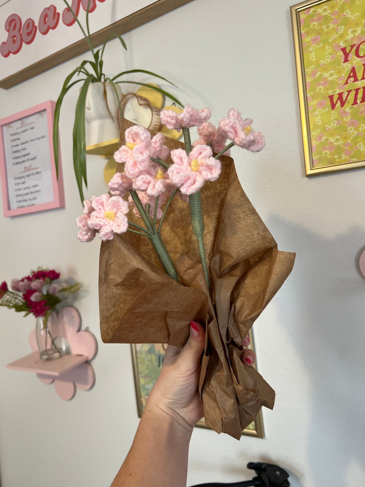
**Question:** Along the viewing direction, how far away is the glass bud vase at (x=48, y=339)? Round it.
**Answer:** 0.95 metres

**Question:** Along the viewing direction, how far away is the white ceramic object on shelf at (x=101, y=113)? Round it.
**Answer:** 0.76 metres

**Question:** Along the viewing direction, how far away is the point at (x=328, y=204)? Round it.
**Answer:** 0.66 metres

